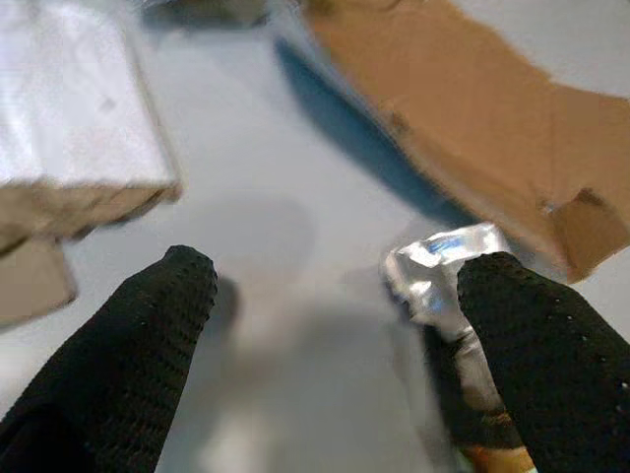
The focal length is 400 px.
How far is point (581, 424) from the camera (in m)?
0.06
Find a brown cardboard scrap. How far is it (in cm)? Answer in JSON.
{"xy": [35, 281], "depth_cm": 10.2}
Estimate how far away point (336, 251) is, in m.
0.14
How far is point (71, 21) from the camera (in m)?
0.14
